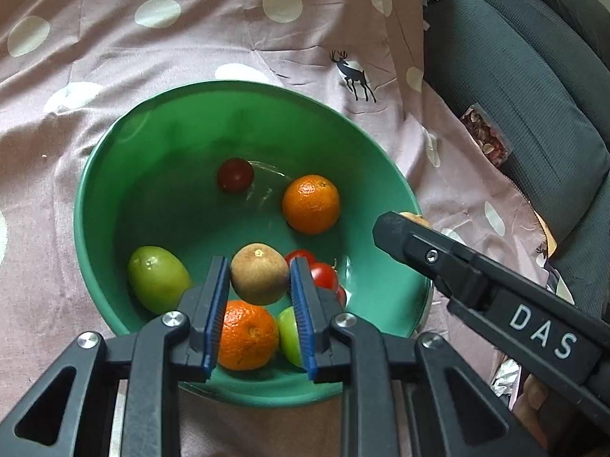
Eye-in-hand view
Q: Quick check: the smaller orange at (312, 196) wider than 7 cm?
A: No
Q: From this vantage point, how far off is the smaller orange at (312, 196), in centimetres? Tell me briefly.
A: Around 20.6 cm.
Q: closer to camera: the green bowl or the small brown round fruit at (260, 274)? Answer in a sentence.
A: The small brown round fruit is nearer the lens.
